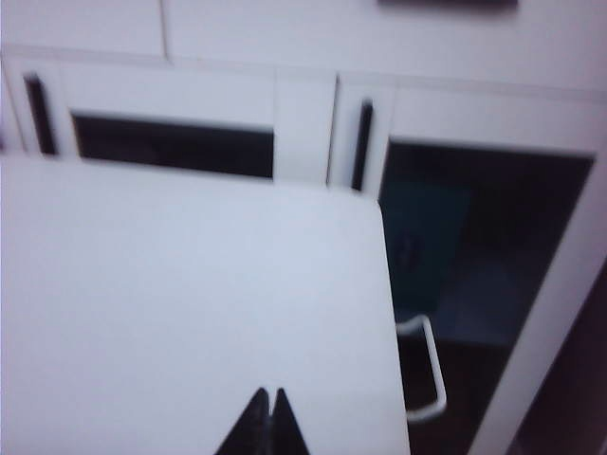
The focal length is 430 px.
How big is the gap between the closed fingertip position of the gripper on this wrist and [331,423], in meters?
0.160

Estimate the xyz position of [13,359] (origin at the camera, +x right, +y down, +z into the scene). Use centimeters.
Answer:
(-17.7, 8.0, 25.9)

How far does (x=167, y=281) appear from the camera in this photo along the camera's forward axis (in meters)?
0.336

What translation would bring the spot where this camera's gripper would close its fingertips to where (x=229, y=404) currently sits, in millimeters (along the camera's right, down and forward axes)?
(-36, 63, 148)

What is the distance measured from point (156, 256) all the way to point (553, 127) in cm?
47.0

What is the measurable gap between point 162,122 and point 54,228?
0.210 metres

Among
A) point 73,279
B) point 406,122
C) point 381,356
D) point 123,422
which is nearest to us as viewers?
point 123,422

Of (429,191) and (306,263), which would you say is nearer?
(306,263)

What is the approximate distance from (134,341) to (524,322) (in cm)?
60.4

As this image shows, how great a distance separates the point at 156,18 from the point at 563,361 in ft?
2.644

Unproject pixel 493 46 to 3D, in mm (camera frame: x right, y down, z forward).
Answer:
(203, -197, 476)

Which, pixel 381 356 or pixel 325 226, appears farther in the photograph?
pixel 325 226

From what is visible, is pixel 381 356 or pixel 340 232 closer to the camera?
pixel 381 356

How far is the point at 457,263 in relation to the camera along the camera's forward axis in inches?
26.38

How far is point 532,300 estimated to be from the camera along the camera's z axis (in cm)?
65.4

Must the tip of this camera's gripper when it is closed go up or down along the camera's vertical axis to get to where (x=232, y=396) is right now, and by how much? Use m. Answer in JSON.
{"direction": "down", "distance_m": 0.061}

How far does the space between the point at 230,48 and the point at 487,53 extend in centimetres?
28.6

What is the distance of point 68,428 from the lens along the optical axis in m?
0.224

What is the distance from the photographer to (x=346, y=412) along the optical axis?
0.244 m

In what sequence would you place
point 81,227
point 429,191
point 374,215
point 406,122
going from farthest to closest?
point 429,191, point 406,122, point 374,215, point 81,227

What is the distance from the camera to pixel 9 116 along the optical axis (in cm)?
55.0

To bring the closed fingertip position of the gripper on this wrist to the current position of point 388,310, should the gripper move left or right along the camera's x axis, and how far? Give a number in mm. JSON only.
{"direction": "right", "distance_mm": 68}

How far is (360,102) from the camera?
51.4 cm

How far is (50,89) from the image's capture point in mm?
531

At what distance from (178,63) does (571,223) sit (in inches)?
21.28

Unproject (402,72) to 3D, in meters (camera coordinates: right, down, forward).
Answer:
(0.107, -0.176, 0.494)

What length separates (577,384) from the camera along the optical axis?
0.715 m
